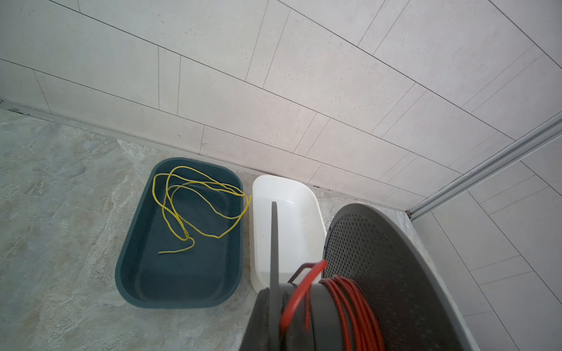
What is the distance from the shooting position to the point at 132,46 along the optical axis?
0.34m

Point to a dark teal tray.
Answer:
[182,273]

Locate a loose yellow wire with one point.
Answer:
(198, 197)

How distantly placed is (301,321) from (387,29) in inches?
17.85

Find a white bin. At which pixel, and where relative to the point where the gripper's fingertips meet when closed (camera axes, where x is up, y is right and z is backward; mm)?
(285, 213), offset (-10, 36, -392)

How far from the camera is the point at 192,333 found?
288 millimetres

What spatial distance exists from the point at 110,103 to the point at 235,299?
44.9 cm

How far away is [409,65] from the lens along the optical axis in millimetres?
388

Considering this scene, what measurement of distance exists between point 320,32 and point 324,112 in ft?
0.49

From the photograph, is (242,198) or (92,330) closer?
(92,330)

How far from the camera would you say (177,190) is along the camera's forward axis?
0.40m

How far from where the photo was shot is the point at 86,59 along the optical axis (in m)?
0.35

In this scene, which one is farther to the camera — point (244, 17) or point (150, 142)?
point (150, 142)

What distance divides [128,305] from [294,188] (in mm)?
365

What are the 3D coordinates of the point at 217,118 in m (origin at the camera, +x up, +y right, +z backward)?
(0.148, -0.126, -0.453)

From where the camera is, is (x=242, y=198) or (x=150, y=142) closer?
(x=242, y=198)

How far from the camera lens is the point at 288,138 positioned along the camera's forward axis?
0.50 meters

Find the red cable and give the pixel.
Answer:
(350, 303)

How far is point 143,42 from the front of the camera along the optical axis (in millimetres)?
341

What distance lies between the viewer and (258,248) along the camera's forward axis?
1.333ft

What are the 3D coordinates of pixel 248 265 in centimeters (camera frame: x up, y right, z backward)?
(-14.2, -4.4, -37.8)
